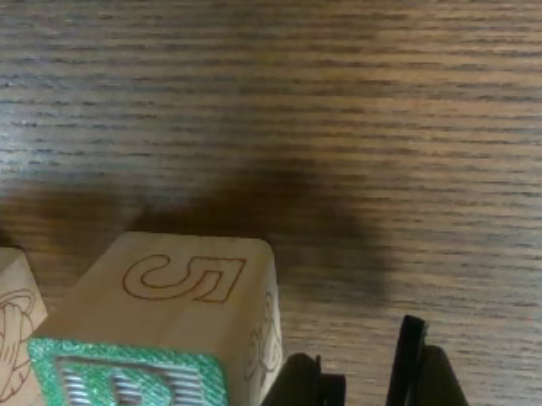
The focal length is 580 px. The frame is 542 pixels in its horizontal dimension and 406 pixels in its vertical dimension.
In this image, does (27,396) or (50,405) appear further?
(27,396)

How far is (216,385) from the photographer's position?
0.085m

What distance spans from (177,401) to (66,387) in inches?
0.71

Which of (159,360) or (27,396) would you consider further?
(27,396)

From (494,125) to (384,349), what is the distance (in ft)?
0.165

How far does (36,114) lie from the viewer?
0.107 m

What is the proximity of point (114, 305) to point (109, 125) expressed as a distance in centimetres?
3.1

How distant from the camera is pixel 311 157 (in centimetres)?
9.8

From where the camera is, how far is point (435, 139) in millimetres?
91

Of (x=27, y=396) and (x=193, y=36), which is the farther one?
(x=27, y=396)

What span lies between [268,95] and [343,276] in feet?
0.120

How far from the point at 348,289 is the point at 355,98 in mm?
37

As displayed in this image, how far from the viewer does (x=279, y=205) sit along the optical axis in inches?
4.07

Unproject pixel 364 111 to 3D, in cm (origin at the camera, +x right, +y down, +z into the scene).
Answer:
(1.5, -1.5, 9.1)

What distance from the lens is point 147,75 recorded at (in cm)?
9.8

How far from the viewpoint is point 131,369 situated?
8.8cm

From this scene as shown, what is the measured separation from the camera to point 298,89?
9.2cm

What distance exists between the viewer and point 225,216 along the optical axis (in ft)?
0.351

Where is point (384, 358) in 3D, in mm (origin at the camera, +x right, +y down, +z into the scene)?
(23, 31, 114)

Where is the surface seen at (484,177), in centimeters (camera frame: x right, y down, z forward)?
(3.5, -0.4, 9.2)

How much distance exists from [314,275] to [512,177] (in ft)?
0.131
